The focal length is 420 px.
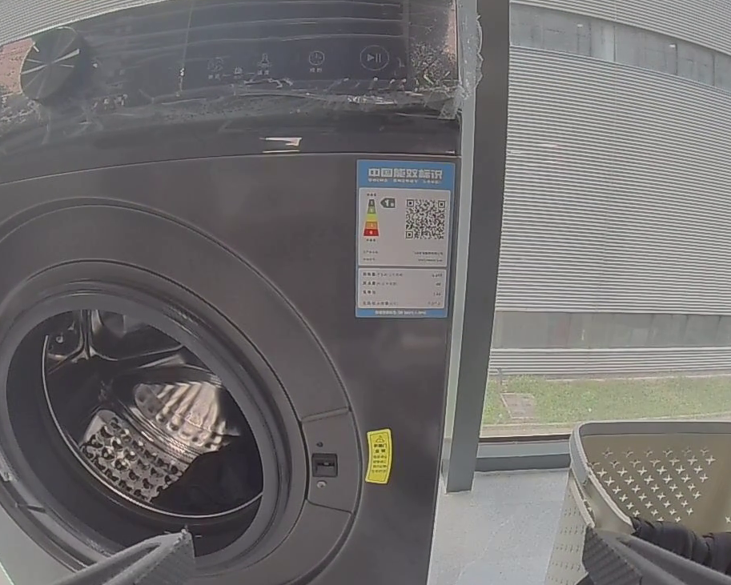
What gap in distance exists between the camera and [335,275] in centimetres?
29.5

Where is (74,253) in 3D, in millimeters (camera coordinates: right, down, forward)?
(-239, -36, 302)

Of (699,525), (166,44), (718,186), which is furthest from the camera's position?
(718,186)

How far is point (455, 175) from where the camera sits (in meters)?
0.278

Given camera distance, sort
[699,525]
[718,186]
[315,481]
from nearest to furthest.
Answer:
[315,481] < [699,525] < [718,186]

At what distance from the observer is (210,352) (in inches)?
12.31

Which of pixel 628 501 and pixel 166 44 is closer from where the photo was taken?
pixel 166 44

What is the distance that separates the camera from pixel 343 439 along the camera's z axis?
331mm

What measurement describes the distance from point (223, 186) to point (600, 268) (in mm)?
942

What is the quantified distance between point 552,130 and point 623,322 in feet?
1.707

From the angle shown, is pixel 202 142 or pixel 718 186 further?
pixel 718 186

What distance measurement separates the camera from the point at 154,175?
279mm

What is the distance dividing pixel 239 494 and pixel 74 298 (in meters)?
0.317

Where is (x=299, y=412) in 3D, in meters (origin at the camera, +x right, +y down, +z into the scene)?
(-0.054, 0.098, 0.331)

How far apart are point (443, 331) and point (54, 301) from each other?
0.327 metres

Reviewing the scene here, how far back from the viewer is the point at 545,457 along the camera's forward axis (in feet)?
3.284

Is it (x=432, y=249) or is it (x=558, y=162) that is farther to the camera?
(x=558, y=162)

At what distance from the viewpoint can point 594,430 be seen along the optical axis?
59.5 centimetres

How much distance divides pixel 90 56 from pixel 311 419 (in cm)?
33.3

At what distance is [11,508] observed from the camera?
0.373 meters

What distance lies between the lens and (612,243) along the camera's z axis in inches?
36.35

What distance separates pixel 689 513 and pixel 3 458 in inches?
43.07

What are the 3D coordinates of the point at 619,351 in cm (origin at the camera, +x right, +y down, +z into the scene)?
(67.7, 14.9, 99.2)
